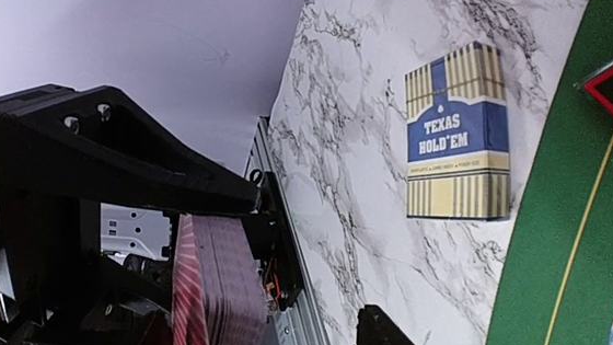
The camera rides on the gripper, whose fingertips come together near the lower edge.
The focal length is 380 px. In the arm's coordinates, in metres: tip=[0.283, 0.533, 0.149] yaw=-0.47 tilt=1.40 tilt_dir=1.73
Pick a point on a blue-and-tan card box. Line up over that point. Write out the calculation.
Blue-and-tan card box: pixel (455, 93)
Going straight down, the gripper lands at: (264, 328)
Offset right in the picture ≈ -0.013 m (as if seen from straight overhead; perspective puts the point's pixel right of the landing spot)
Offset up in the picture ≈ 0.105 m
Picture right, in the arm's axes = (cos(yaw), sin(yaw)) = (cos(-0.47), sin(-0.47)) = (0.892, -0.453)
Picture up, in the arm's axes = (-sin(yaw), cos(yaw)) = (0.453, 0.892)
Move = offset right × picture right + offset up × picture up = -0.013 × (0.892, -0.453) + 0.105 × (0.453, 0.892) = (0.036, 0.100) m
Target = tip + move = (0.283, 0.533) + (0.036, 0.100) = (0.319, 0.633) m
Distance to move = √(0.036² + 0.100²) = 0.106 m
Lined up to begin with (within 0.02 m)? 0.106 ≥ 0.02, so no
